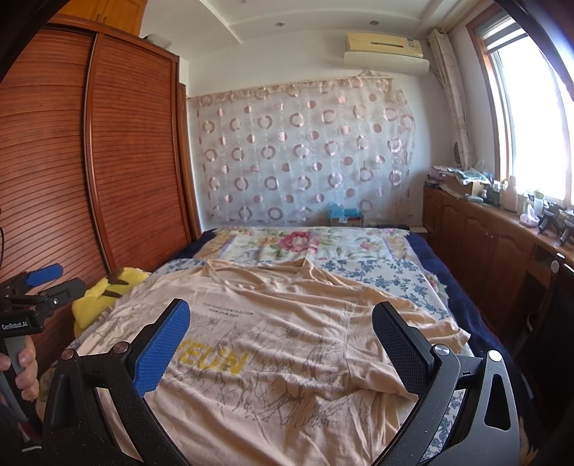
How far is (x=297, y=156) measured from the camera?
79.87 inches

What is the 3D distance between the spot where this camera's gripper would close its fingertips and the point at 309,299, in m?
0.26

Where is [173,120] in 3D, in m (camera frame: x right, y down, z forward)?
(-0.693, -0.756, 1.175)

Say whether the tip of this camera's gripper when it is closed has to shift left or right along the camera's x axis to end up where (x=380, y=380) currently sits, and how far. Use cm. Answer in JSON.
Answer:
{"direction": "right", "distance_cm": 10.7}

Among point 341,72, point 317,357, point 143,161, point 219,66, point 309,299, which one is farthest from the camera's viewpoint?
point 219,66

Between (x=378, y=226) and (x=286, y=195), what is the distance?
0.97 metres

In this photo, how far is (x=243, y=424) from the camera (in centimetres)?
16.8

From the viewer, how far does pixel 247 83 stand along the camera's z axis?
1860 mm

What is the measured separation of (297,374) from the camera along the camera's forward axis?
0.23 meters

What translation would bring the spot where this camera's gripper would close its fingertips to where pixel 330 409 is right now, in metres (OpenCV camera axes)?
(0.051, 0.142, 0.045)

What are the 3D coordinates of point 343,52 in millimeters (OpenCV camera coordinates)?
(629, -1849, 1565)

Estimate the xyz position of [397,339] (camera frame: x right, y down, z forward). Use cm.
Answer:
(4.9, 4.3, 7.6)

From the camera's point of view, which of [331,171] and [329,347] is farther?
[331,171]

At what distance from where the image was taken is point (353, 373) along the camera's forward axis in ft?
0.67

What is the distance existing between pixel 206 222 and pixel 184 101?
1.43m

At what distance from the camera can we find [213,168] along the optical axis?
2.21m

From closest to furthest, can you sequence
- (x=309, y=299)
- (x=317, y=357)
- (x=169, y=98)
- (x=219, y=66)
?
(x=317, y=357), (x=309, y=299), (x=169, y=98), (x=219, y=66)

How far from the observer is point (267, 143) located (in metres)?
2.03

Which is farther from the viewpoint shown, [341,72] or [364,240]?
[341,72]

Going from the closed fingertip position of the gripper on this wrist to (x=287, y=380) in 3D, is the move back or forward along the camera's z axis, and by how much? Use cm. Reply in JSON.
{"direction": "forward", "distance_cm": 9.0}

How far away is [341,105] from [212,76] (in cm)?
142.0

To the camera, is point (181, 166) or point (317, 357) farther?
point (181, 166)

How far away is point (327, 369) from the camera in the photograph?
0.746ft

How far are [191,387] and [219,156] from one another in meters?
2.26

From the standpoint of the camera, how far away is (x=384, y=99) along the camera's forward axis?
164.5cm

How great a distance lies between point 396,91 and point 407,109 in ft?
0.70

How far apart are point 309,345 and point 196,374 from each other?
158 mm
